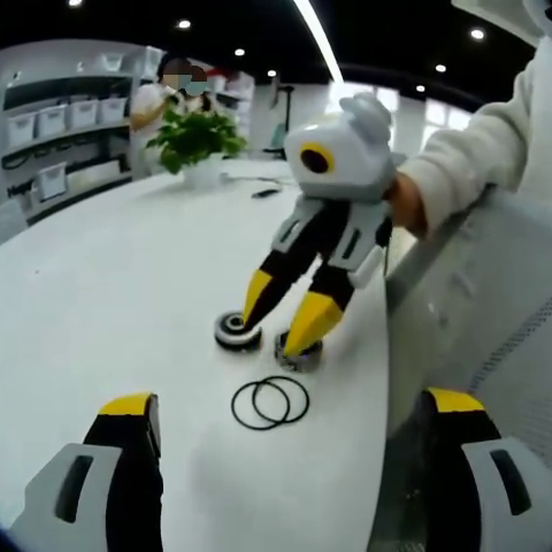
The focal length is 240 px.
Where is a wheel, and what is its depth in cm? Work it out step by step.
Pixel: (230, 334)
Edges: (214, 331), (260, 331)
Apparent span = 260 - 214 = 46 px
Actual span ≈ 4.1 cm
Distance = focal length · actual span / apparent span = 240 · 4.1 / 46 = 21.4 cm
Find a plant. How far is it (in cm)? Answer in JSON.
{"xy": [197, 135], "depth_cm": 65.7}
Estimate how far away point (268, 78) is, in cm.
339.6
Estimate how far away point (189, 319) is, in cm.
24.2
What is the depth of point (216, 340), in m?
0.21
